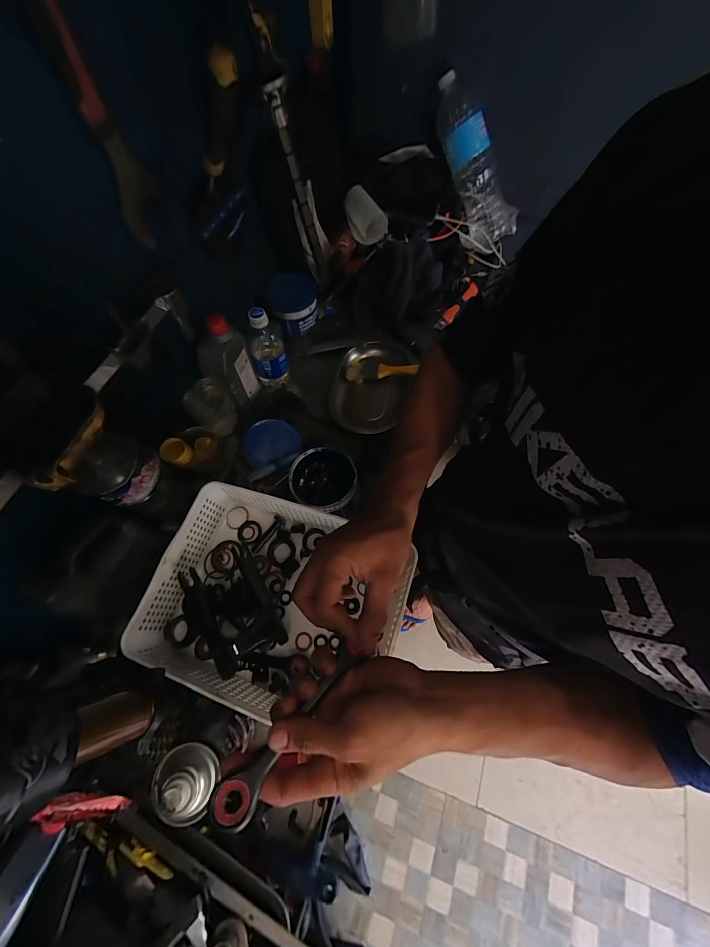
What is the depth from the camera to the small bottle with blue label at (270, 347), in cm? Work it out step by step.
Edge pixels: (256, 306), (276, 386)
Actual span across the line of sight ≈ 14.9 cm
Span in the image = sqrt((276 - 256)^2 + (386 - 306)^2) = 82 px
Focal length ≈ 340 px
Depth = focal length * actual span / span in the image = 340 * 14.9 / 82 = 61.8 cm
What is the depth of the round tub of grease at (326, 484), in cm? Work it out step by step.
Edge pixels: (288, 480), (357, 480)
Actual span across the line of sight ≈ 11.0 cm
Span in the image = 357 - 288 = 69 px
Depth = focal length * actual span / span in the image = 340 * 11.0 / 69 = 54.2 cm
